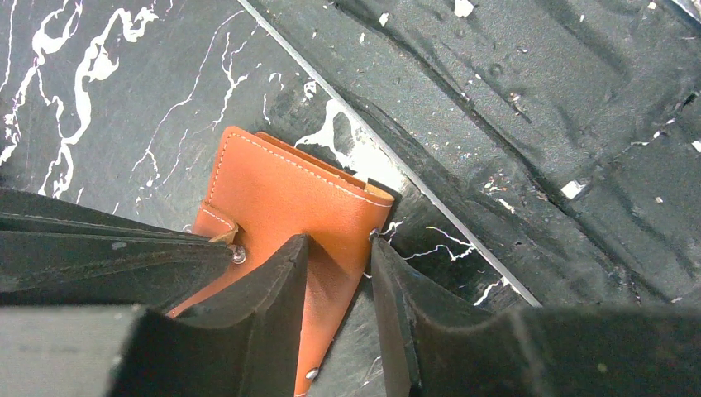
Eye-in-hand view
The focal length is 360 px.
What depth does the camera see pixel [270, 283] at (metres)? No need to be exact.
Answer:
0.09 metres
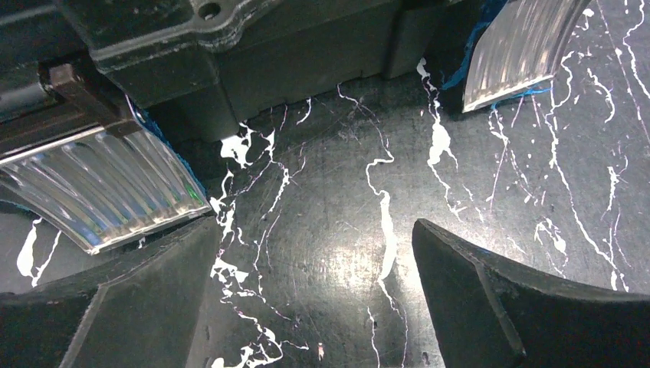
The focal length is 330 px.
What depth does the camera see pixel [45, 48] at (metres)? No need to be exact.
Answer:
0.09 metres
